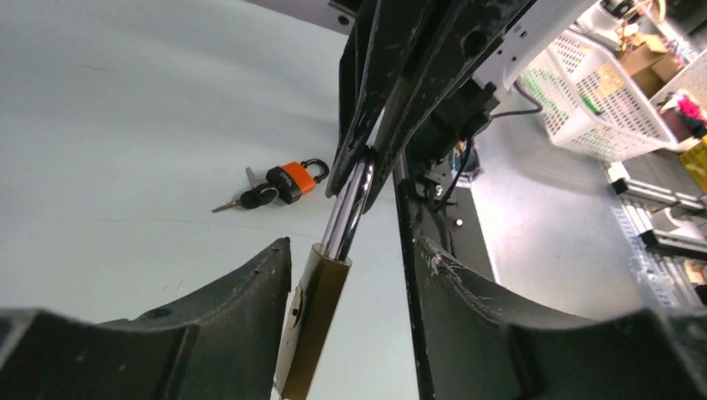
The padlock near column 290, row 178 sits 28.0 cm from the gripper's fingertips.
